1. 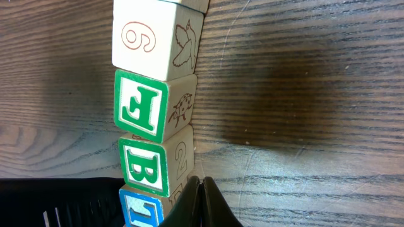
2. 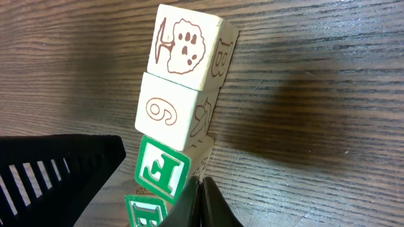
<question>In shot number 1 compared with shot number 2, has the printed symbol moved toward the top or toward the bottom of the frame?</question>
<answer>toward the top</answer>
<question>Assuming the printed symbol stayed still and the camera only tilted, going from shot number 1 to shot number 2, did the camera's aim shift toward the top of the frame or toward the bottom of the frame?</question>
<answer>toward the top of the frame</answer>
